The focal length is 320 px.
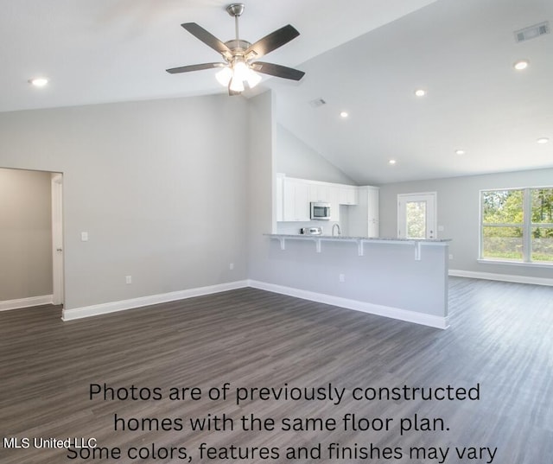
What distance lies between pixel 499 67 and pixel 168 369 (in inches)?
210

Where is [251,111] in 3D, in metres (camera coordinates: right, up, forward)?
(-0.49, 2.38, 6.44)

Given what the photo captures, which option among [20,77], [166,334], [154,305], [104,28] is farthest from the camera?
[154,305]

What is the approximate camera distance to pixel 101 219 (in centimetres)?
476

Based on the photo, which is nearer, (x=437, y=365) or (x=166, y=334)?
(x=437, y=365)

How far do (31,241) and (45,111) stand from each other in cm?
223

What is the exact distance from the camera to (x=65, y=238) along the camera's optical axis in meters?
4.45

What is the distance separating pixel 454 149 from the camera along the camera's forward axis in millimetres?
6520

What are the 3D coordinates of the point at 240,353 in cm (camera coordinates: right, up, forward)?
(-37, -125, 332)

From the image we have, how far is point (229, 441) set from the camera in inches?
78.7

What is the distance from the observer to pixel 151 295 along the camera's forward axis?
5305 mm

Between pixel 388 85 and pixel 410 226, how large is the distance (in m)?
4.58

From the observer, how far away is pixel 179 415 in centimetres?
228

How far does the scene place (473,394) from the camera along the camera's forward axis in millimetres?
2529

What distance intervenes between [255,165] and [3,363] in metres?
4.70

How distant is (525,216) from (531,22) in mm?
4806

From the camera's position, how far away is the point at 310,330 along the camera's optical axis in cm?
399

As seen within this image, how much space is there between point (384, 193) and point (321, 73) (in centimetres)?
479

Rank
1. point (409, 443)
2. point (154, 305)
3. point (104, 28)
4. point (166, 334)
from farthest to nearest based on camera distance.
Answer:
point (154, 305), point (166, 334), point (104, 28), point (409, 443)

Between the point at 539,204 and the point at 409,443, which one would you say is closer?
the point at 409,443

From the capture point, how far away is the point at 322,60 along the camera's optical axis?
4883 mm

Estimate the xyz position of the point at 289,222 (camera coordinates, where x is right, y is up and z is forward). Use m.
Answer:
(0.31, 0.22, 7.56)

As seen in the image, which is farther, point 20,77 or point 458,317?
point 458,317
